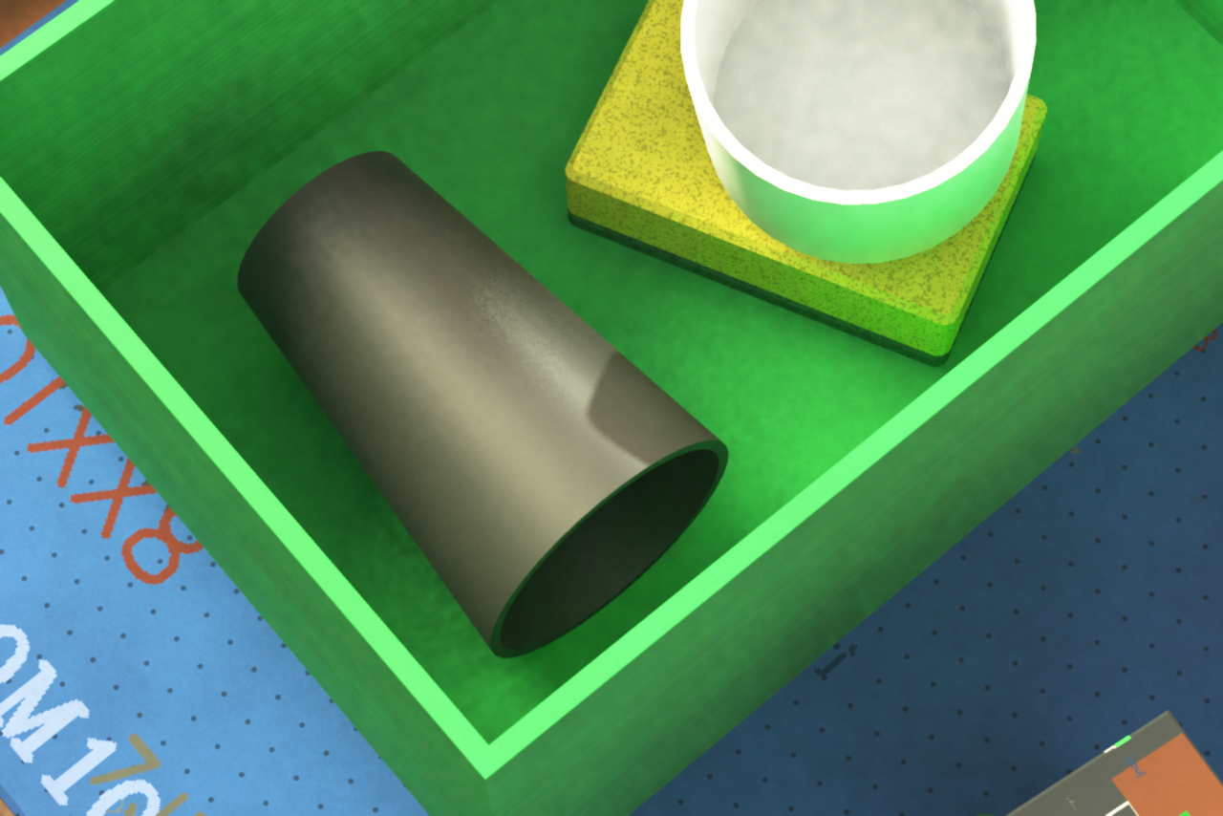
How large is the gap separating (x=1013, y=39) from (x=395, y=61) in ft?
0.577

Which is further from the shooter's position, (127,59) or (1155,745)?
(127,59)

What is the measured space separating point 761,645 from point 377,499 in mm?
120

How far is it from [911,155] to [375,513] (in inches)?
6.37

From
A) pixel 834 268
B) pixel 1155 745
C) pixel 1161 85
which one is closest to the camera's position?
pixel 1155 745

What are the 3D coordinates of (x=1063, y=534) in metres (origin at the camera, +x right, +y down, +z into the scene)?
(0.114, 0.032, 0.742)

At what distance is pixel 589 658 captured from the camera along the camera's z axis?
2.389ft

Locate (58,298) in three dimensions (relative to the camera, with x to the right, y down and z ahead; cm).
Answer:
(-12.4, -2.5, 66.1)

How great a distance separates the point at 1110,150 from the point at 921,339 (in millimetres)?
82

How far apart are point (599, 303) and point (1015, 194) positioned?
11.1cm

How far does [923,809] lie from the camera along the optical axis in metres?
0.716

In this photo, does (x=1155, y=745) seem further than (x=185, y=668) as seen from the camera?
No

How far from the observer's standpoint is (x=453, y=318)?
689mm

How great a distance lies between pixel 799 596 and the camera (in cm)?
66.7

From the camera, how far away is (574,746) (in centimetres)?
62.7

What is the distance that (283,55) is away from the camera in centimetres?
74.0

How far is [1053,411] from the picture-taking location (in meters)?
0.704

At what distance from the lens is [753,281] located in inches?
29.76

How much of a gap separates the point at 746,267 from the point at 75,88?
176 mm

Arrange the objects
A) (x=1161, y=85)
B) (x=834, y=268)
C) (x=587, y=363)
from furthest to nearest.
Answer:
(x=1161, y=85), (x=834, y=268), (x=587, y=363)

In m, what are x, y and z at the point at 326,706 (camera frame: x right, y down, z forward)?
(-0.070, 0.074, 0.727)

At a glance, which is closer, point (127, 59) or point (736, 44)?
point (127, 59)

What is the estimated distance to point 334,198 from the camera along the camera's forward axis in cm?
70.7
